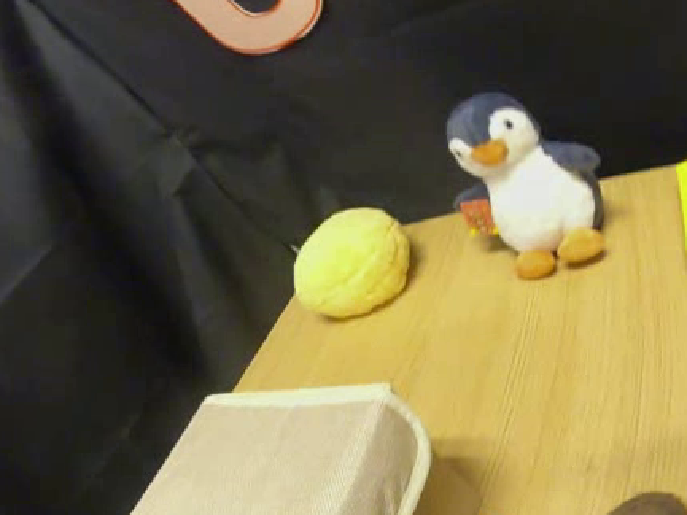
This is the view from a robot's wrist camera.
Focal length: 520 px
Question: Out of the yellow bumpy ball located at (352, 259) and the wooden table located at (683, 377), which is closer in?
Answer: The wooden table

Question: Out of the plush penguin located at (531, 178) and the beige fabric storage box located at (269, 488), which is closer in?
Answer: The beige fabric storage box

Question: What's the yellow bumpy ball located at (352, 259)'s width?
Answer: 15.9 centimeters

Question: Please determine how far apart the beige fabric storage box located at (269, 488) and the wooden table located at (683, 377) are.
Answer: 35.3 centimeters

